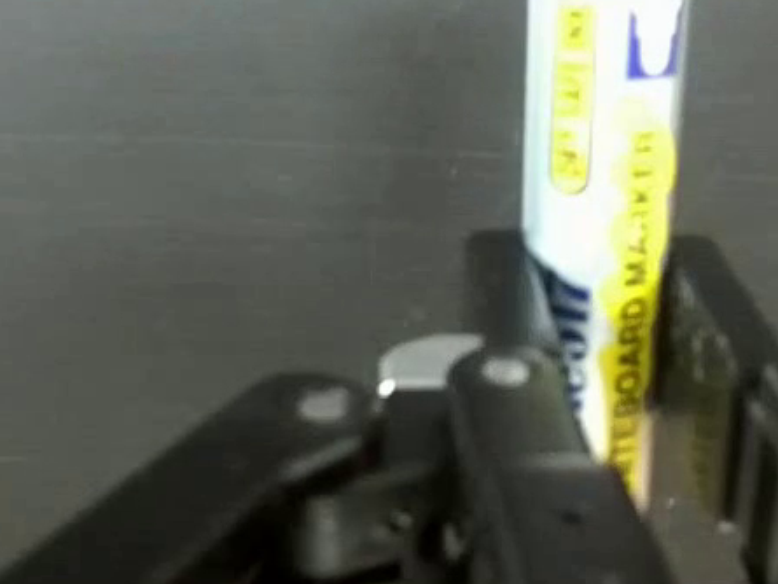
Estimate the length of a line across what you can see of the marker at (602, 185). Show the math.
Real size ≈ 1.8 cm
Endpoints: (521, 179), (673, 192)
Apparent size = √((673 - 521)² + (192 - 179)²) = 153 px
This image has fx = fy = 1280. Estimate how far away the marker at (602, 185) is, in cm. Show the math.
Depth = focal length × real size / apparent size = 1280 × 1.8 / 153 = 15.1 cm
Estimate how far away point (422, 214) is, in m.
0.234
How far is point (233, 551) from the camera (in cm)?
10.2
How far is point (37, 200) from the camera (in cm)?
23.1
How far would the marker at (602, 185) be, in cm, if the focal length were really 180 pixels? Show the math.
Depth = focal length × real size / apparent size = 180 × 1.8 / 153 = 2.1 cm
